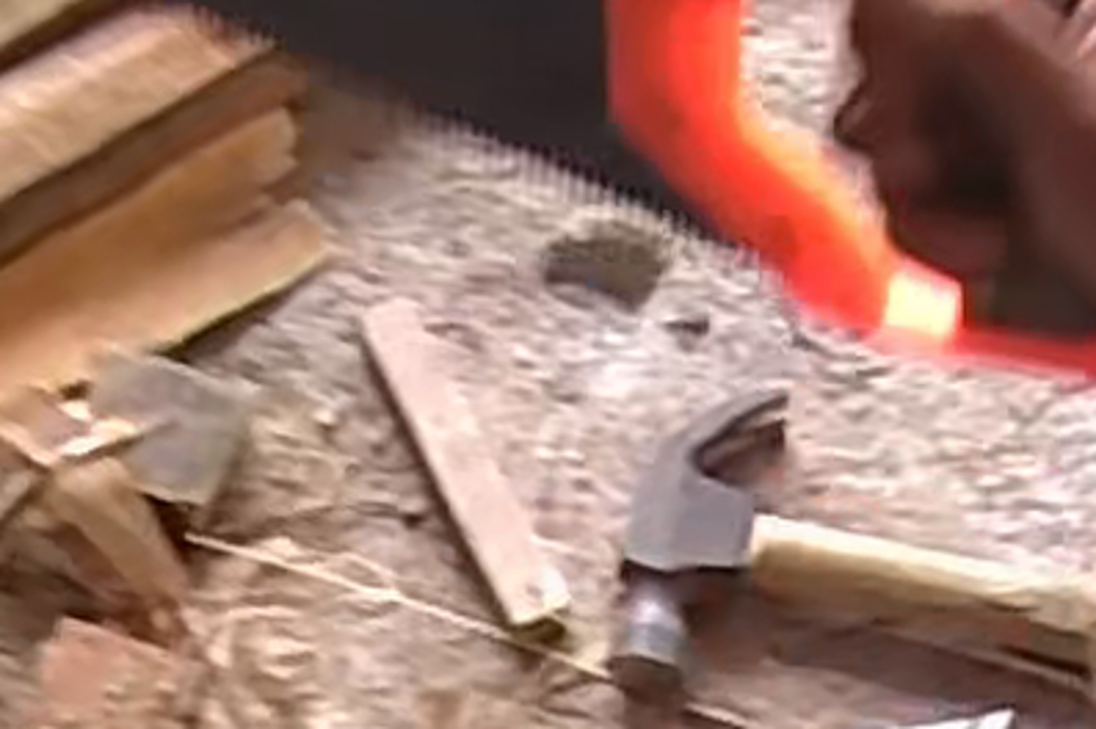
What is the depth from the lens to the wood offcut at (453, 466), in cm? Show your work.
Edges: (377, 302), (551, 633)
True size across the line of sight ≈ 15.2 cm
Size in the image = √((551 - 377)² + (633 - 302)²) = 374 px
Focal length ≈ 2040 px
Distance = focal length × true size / size in the image = 2040 × 15.2 / 374 = 82.9 cm
